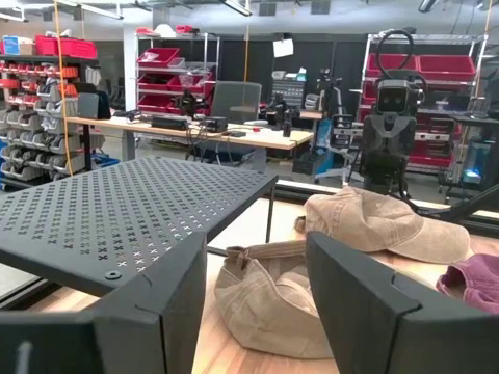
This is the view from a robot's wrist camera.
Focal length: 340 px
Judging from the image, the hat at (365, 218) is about 27.6 cm long.
